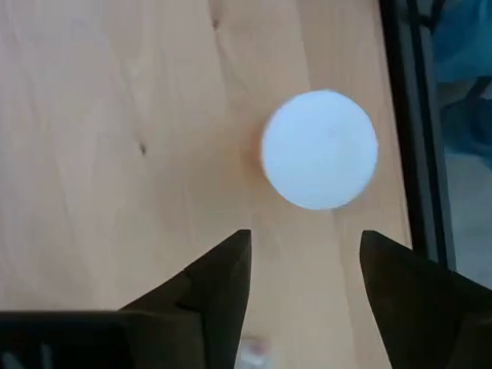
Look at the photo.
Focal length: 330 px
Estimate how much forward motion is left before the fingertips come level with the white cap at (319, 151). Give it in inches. About 0.9 inches along the axis.
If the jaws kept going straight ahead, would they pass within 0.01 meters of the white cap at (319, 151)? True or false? false
